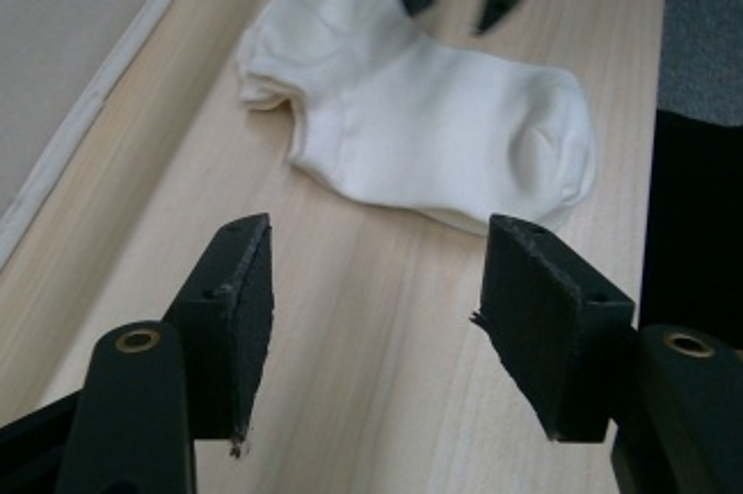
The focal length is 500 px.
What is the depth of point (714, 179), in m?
0.310
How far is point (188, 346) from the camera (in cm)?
7.3
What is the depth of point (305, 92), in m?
0.198
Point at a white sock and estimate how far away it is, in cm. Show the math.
Pixel: (444, 131)
Edge pixels: (251, 27), (579, 198)
Size in the image = sqrt((579 - 251)**2 + (198 - 27)**2) = 370 px
Real size ~ 15.6 cm
Depth = focal length * real size / size in the image = 500 * 15.6 / 370 = 21.1 cm
